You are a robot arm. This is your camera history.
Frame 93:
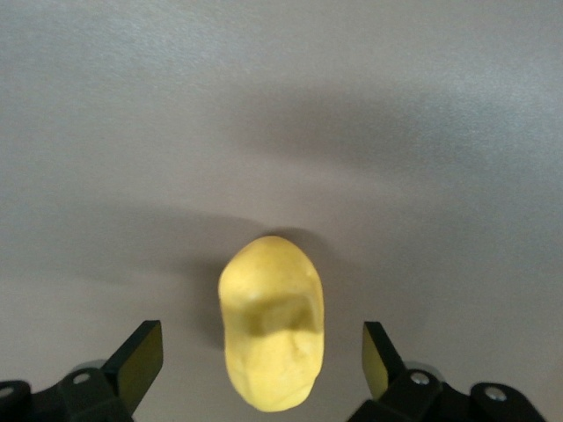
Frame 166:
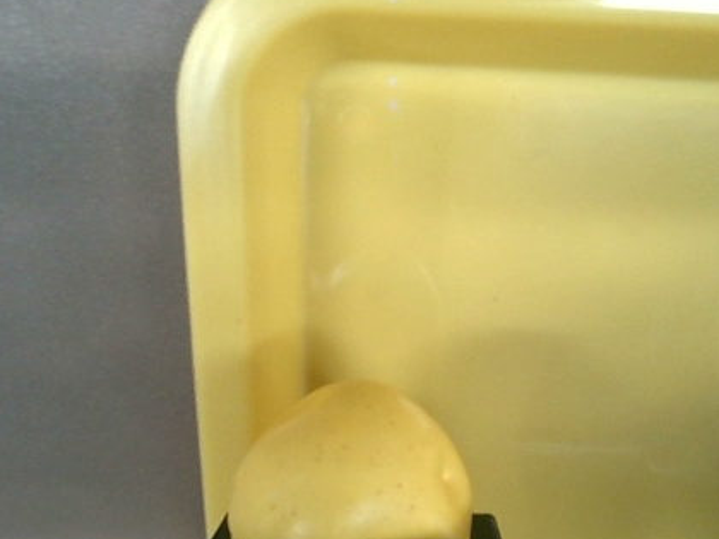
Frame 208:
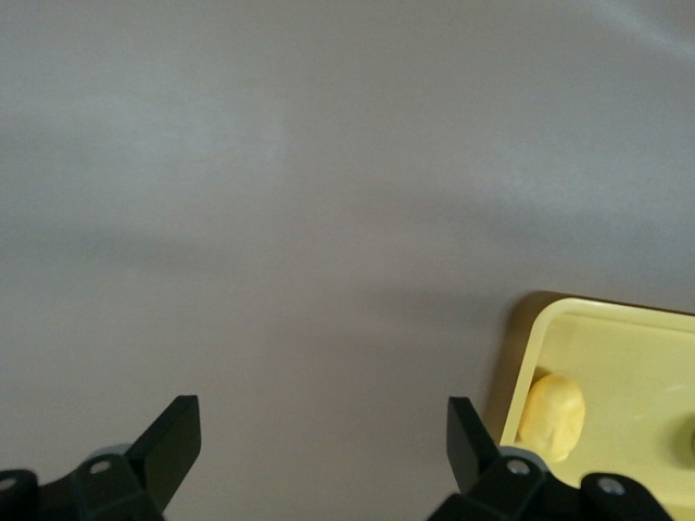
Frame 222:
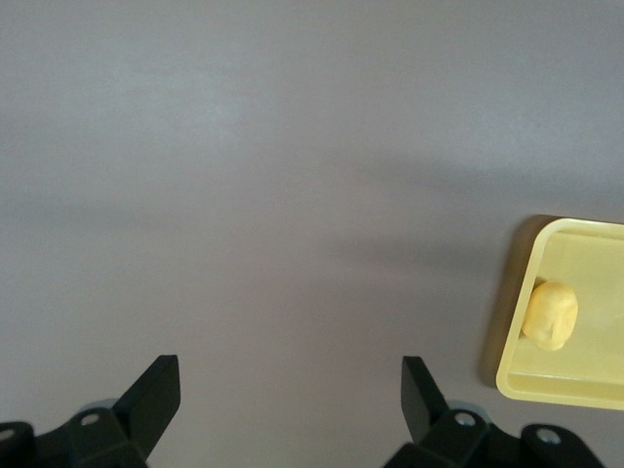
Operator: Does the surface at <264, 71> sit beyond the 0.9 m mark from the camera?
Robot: no
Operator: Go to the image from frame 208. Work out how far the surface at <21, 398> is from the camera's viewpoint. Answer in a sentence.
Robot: From the look of it, the surface at <21, 398> is 0.448 m from the camera.
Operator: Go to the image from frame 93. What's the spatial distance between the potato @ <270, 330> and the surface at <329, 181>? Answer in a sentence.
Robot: The direct distance between the potato @ <270, 330> and the surface at <329, 181> works out to 0.075 m.
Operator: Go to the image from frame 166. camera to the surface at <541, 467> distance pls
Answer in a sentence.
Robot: The estimated depth of the surface at <541, 467> from the camera is 0.188 m.
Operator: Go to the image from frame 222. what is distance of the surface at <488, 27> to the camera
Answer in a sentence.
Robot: From where the picture was taken, the surface at <488, 27> is about 0.414 m away.
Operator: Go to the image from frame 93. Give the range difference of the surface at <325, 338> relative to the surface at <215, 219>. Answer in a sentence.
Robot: The distance from the camera to the surface at <325, 338> exceeds that to the surface at <215, 219> by 0.026 m.
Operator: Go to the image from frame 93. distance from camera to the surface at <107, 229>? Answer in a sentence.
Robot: The image puts the surface at <107, 229> at a depth of 0.178 m.
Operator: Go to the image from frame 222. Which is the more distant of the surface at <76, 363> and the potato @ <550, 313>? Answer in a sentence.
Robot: In terms of distance to the camera, between the surface at <76, 363> and the potato @ <550, 313> the larger belongs to the surface at <76, 363>.
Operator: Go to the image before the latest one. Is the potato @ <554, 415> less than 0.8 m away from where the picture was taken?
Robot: yes
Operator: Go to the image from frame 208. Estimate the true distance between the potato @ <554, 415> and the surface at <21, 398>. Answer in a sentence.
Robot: The Euclidean distance from the potato @ <554, 415> to the surface at <21, 398> measures 0.553 m.
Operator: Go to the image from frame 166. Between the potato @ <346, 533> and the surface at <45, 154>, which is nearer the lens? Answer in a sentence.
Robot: For the surface at <45, 154> versus the potato @ <346, 533>, closer to the camera is the potato @ <346, 533>.
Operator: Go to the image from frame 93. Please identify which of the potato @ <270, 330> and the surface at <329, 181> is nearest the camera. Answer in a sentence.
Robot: Looking at the potato @ <270, 330> and the surface at <329, 181>, what sits nearer the lens is the potato @ <270, 330>.
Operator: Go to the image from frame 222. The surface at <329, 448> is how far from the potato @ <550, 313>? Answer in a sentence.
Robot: A straight line from the potato @ <550, 313> to the surface at <329, 448> would be 0.365 m long.
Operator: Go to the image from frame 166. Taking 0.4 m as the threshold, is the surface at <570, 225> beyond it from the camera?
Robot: no
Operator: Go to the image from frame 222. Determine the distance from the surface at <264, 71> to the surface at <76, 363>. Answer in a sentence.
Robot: The direct distance between the surface at <264, 71> and the surface at <76, 363> works out to 0.478 m.
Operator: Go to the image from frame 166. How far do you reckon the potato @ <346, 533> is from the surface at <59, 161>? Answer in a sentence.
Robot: The segment joining the potato @ <346, 533> and the surface at <59, 161> has a length of 0.129 m.
